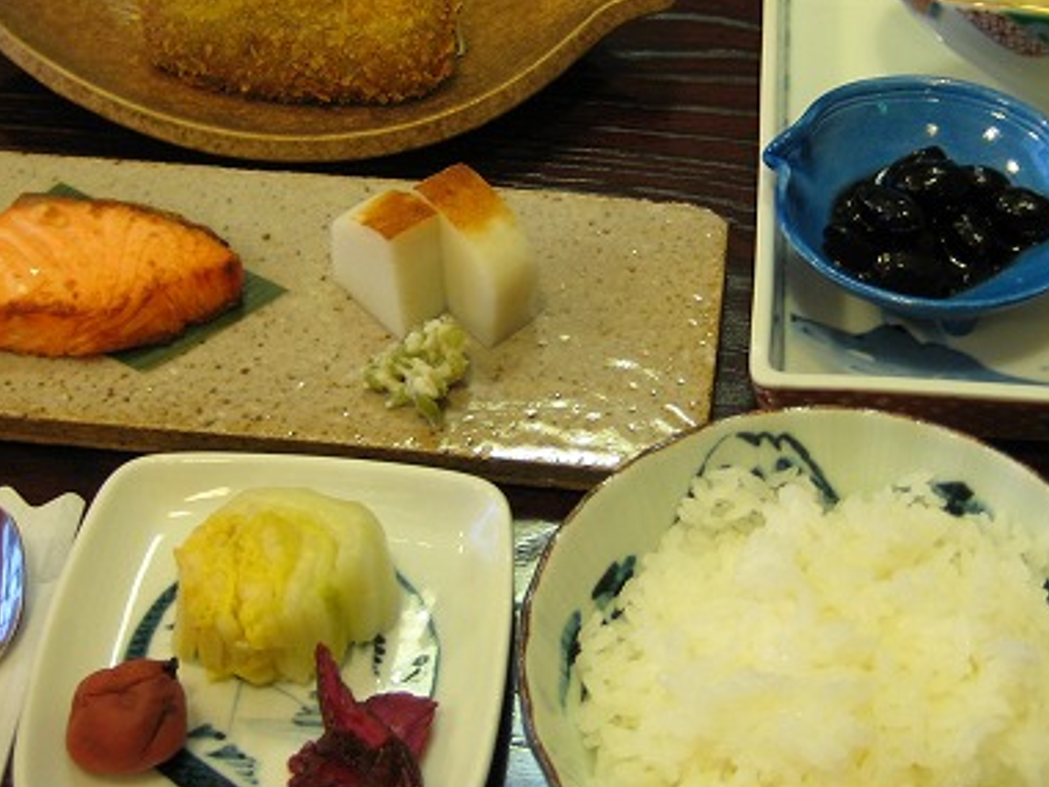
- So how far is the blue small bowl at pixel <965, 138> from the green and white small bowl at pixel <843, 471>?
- About 5.3 in.
